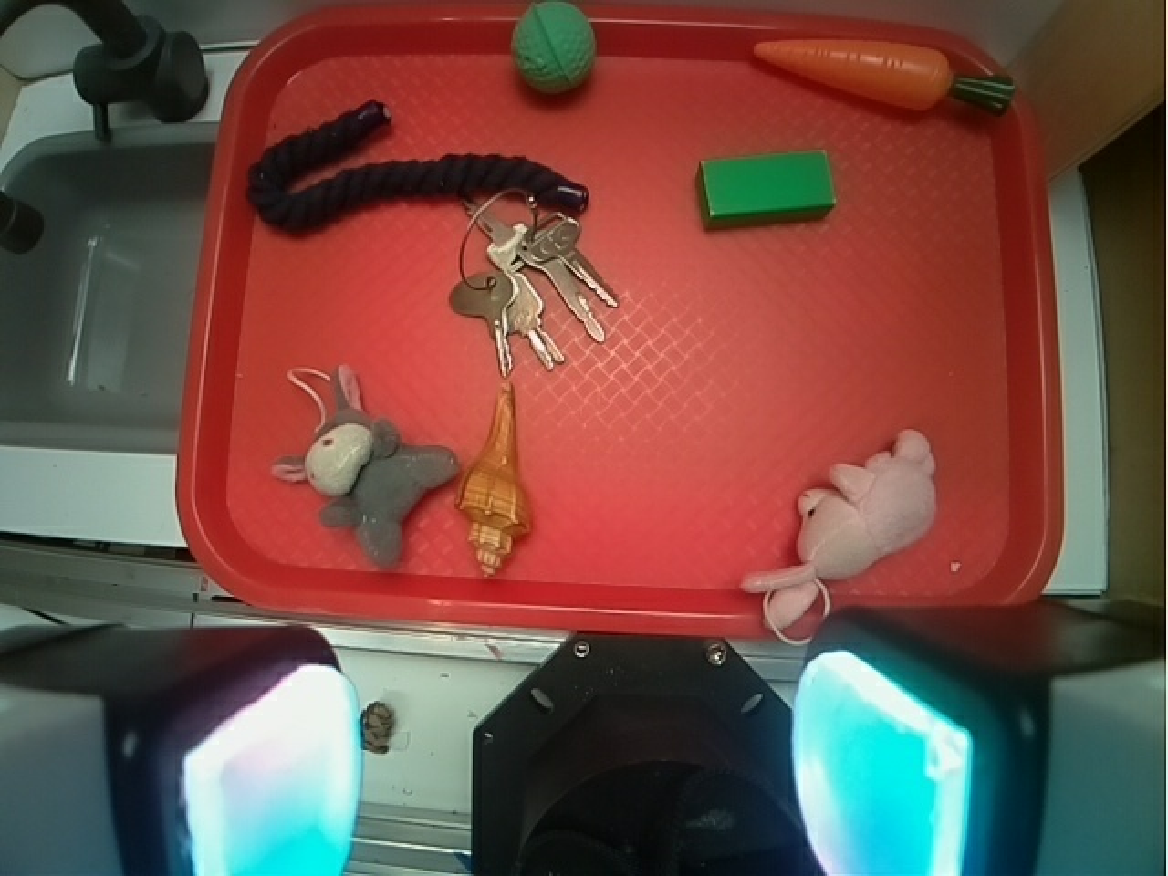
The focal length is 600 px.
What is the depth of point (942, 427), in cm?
27.6
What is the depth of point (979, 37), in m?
0.275
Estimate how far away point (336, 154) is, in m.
0.296
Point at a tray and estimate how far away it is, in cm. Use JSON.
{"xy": [772, 351], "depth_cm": 28.3}
